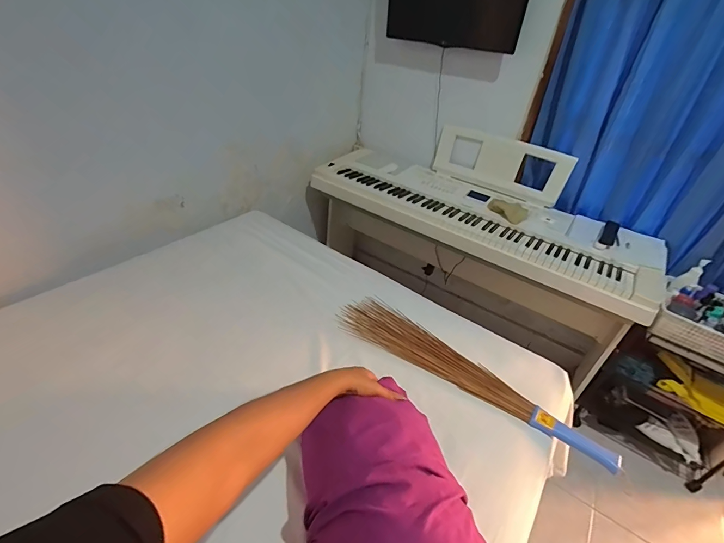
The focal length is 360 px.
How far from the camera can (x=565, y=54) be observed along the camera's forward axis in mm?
1281

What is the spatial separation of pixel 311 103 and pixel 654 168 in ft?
4.513

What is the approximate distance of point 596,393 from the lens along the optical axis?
4.896 ft

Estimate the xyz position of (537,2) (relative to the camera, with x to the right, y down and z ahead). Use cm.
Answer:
(63.3, -97.1, 128.9)

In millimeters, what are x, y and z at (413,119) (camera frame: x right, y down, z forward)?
(244, -720, 1693)

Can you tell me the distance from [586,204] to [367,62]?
118.5 centimetres

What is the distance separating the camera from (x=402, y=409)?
0.583m

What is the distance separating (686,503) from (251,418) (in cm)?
173.8

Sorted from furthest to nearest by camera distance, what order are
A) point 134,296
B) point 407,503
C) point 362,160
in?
point 362,160
point 134,296
point 407,503

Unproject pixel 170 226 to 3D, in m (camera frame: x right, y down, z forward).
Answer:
(-0.680, -0.162, 1.268)

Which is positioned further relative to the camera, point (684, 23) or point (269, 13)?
point (269, 13)

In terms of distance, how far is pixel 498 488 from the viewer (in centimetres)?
65.2

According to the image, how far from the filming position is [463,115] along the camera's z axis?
61.92 inches

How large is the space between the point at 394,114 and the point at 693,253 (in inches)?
51.78

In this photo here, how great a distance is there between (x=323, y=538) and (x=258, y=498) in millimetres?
208

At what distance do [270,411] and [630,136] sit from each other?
1513mm

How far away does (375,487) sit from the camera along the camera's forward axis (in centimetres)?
43.2

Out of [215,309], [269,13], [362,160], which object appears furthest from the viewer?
[362,160]

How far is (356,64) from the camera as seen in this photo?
1728 millimetres

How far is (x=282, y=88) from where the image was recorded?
1415 millimetres

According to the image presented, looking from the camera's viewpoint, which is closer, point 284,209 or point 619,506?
point 619,506

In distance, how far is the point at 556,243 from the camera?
1.303 metres
